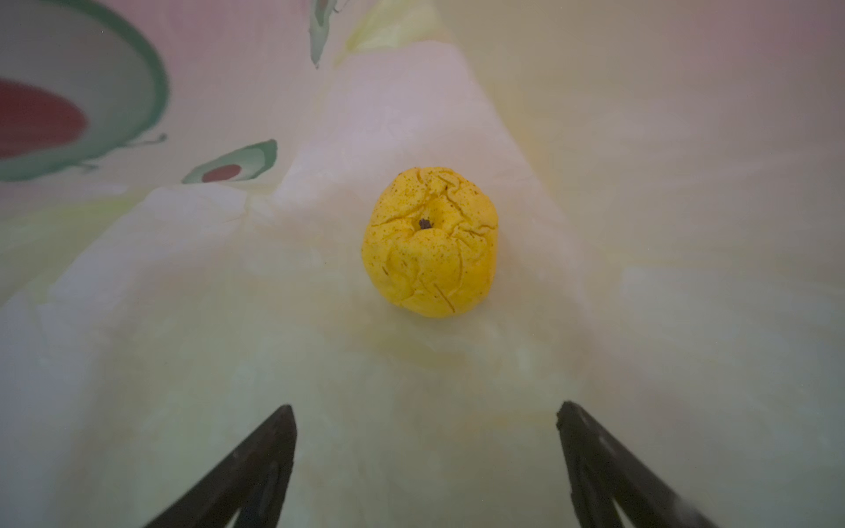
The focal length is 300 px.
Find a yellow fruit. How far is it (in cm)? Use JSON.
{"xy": [429, 242], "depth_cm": 13.2}
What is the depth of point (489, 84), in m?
0.302
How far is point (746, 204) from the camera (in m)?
0.199
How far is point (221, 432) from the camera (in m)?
0.149
